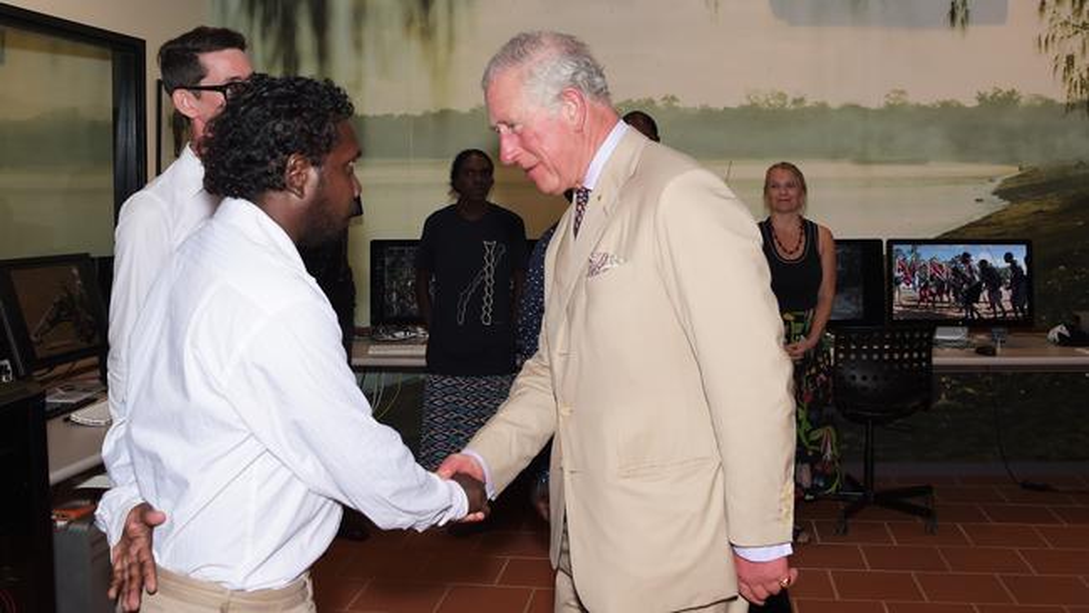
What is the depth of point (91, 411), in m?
3.857
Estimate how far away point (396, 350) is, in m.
5.695
